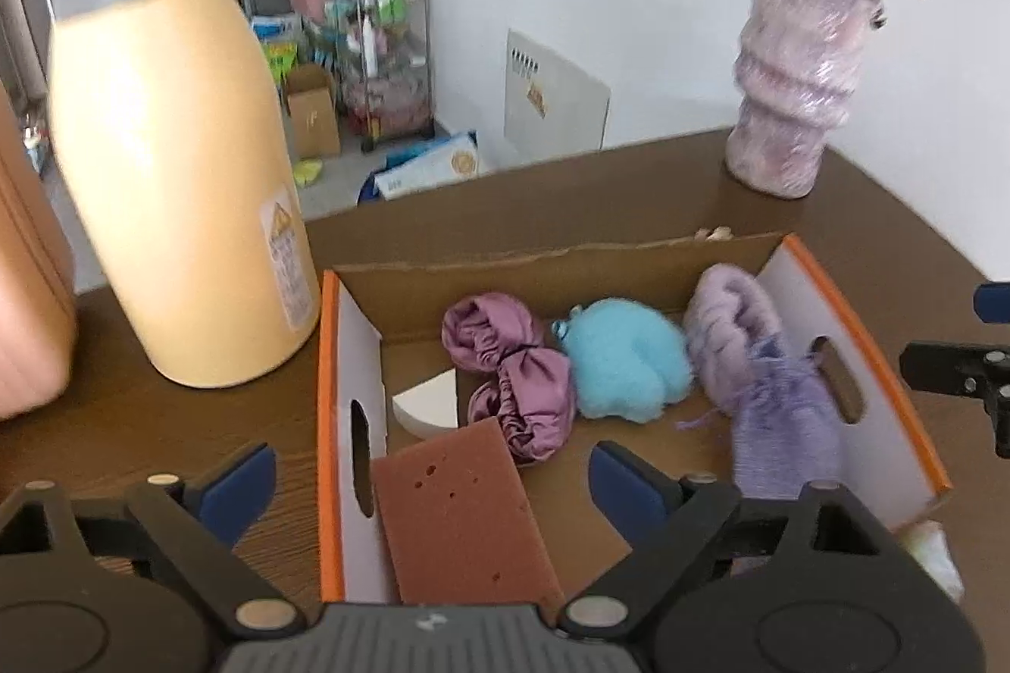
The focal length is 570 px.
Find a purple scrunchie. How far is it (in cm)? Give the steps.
Location: (507, 371)
Edge pixels: (474, 387), (570, 361)
Apparent size = √((570 − 474)² + (387 − 361)²) = 99 px
Physical size ≈ 5.8 cm
Depth = focal length × physical size ÷ apparent size = 570 × 5.8 ÷ 99 = 33.4 cm
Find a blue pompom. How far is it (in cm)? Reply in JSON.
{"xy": [628, 364], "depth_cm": 32.5}
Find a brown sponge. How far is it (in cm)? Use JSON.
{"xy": [461, 523], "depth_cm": 25.5}
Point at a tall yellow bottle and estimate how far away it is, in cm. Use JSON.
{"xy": [173, 144], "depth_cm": 25.4}
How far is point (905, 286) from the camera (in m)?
0.420
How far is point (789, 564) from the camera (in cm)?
6.2
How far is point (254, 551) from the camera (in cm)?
28.4
